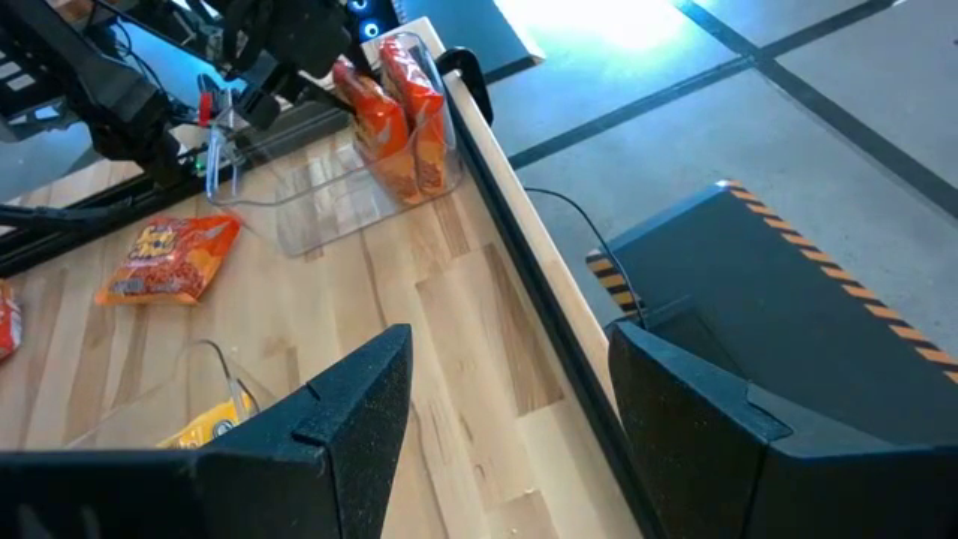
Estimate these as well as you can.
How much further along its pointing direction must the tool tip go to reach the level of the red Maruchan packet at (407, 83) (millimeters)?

The red Maruchan packet at (407, 83): 421 mm.

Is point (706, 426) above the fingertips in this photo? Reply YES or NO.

NO.

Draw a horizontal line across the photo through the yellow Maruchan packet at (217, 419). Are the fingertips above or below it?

The fingertips appear above the yellow Maruchan packet at (217, 419) in the photo.

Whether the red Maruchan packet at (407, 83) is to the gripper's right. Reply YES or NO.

NO.

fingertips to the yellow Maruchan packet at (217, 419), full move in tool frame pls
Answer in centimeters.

It's 23.2 cm to the left, 21.2 cm down and 24.5 cm forward in the gripper's frame.

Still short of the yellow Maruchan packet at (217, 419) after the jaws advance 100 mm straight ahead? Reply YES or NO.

YES.

